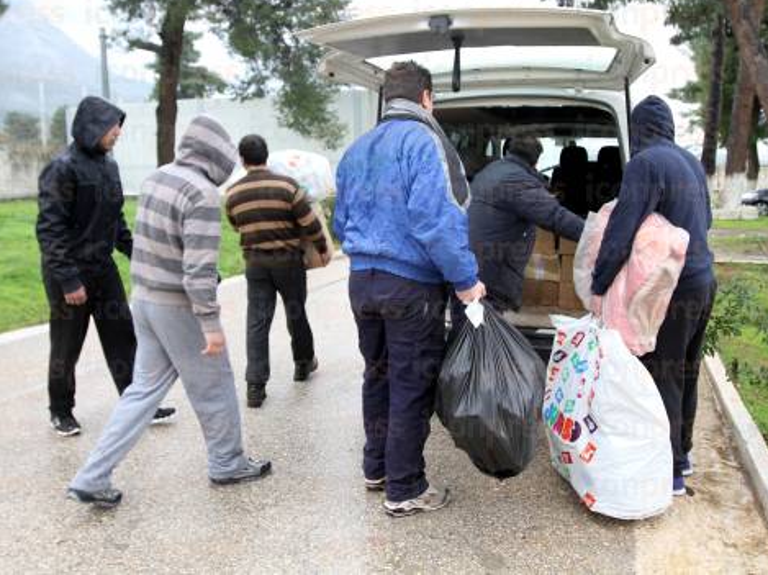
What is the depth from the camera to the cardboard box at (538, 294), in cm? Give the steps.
Opposite edges: (523, 293), (558, 293)
Physical span across the line of sight ≈ 22.3 cm
Span in the image = 558 - 523 = 35 px
Focal length ≈ 770 px
Distance = focal length * physical span / span in the image = 770 * 22.3 / 35 = 490.6 cm
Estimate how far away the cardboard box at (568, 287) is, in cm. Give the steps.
Opposite edges: (563, 253), (574, 313)
Physical span across the line of sight ≈ 38.5 cm
Span in the image = sqrt((574 - 563)^2 + (313 - 253)^2) = 61 px
Distance = focal length * physical span / span in the image = 770 * 38.5 / 61 = 486.0 cm
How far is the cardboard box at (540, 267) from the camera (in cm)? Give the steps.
Opposite edges: (526, 268), (560, 267)
Physical span across the line of sight ≈ 21.6 cm
Span in the image = sqrt((560 - 526)^2 + (268 - 267)^2) = 34 px
Distance = focal length * physical span / span in the image = 770 * 21.6 / 34 = 489.2 cm
